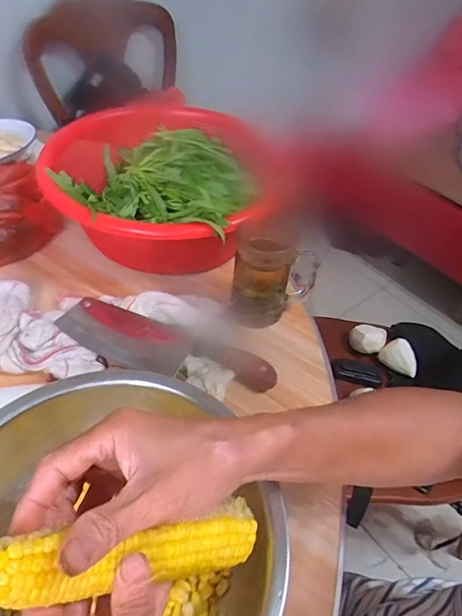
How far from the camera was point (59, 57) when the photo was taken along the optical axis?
3.706ft

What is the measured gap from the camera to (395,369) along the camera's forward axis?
3.118 ft

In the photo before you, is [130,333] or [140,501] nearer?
[140,501]

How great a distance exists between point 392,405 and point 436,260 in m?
1.35

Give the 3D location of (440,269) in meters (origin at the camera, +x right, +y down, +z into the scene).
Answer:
(0.754, -0.140, 1.559)

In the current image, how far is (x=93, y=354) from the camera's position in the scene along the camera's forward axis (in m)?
0.54

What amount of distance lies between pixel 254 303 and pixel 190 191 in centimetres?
16.7

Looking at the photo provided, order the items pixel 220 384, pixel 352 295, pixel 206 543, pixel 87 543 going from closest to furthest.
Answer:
pixel 87 543
pixel 206 543
pixel 220 384
pixel 352 295

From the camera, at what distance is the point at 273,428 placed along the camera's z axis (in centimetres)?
29.3

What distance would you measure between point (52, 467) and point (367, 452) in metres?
0.23

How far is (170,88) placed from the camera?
4.061 ft

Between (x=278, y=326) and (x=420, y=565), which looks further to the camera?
(x=420, y=565)

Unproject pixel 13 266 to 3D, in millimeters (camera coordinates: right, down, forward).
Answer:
(-329, -63, 657)

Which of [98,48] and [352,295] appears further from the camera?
[352,295]

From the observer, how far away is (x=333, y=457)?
0.32 m

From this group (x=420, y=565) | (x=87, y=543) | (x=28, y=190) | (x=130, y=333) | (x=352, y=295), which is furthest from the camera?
(x=352, y=295)

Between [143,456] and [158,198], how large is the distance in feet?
1.27

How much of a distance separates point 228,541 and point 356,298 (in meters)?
1.59

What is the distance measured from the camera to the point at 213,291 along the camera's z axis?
2.156 feet

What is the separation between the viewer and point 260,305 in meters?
0.57

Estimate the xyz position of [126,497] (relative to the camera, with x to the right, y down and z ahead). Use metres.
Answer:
(-0.060, 0.108, 0.247)

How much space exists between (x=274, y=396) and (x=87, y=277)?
336 millimetres

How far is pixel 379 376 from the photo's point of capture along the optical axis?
922mm
